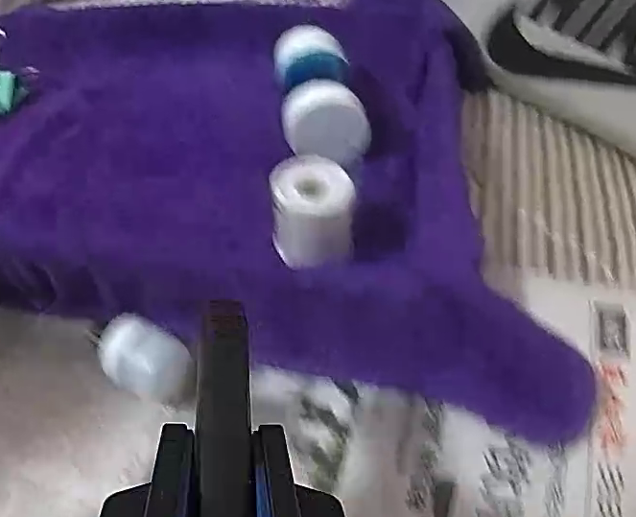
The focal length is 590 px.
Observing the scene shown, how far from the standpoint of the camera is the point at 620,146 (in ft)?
0.936

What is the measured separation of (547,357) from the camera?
0.555ft

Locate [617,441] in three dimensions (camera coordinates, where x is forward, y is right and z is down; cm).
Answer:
(17.4, 10.3, 5.9)

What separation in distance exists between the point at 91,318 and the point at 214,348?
10.8cm

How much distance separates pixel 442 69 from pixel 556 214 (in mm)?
88

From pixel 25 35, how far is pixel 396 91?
0.244 m

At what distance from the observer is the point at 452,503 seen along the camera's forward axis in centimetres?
16.7

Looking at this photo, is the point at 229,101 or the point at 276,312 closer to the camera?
the point at 276,312

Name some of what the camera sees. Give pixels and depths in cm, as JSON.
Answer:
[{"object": "slim black stick", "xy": [223, 398], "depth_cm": 11.2}, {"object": "towel", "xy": [134, 177], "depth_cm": 26.4}]

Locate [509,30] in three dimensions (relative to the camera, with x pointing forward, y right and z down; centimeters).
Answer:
(28.8, 10.5, -12.1)

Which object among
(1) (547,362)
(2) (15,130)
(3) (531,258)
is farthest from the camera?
(2) (15,130)

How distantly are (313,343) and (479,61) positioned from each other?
20.6 centimetres

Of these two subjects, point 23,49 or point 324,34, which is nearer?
point 324,34

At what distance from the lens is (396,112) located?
0.297 m

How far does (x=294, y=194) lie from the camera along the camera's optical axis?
0.211 metres

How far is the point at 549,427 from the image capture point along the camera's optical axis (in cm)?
17.3

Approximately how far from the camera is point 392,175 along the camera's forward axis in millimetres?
264

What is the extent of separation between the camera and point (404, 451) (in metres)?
0.180
